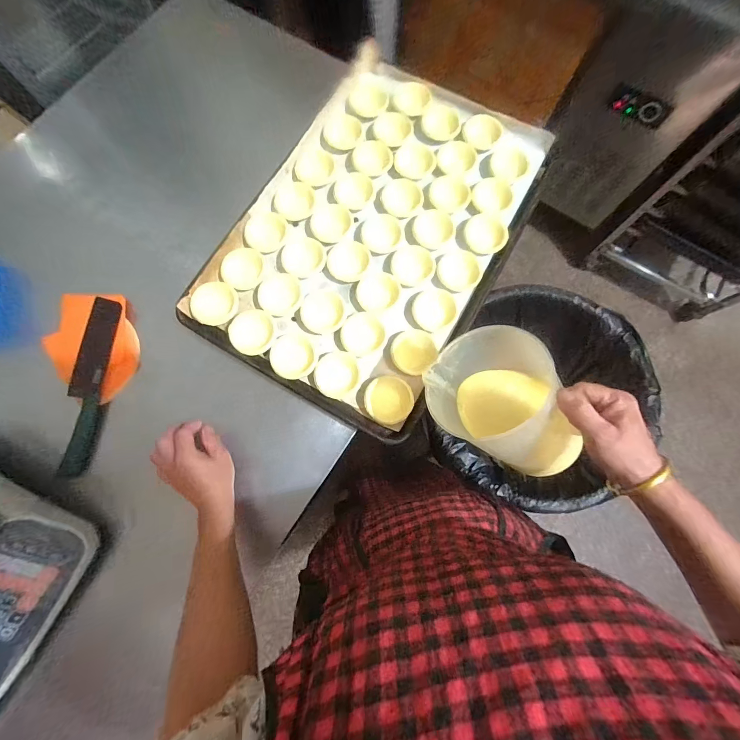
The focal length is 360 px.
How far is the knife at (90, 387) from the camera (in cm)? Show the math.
Edges: (102, 297), (75, 479)
Physical size across the line of sight ~ 27.3 cm
Apparent size = sqrt((102 - 75)**2 + (479 - 297)**2) = 184 px
Depth = focal length * physical size / apparent size = 360 * 27.3 / 184 = 53.4 cm
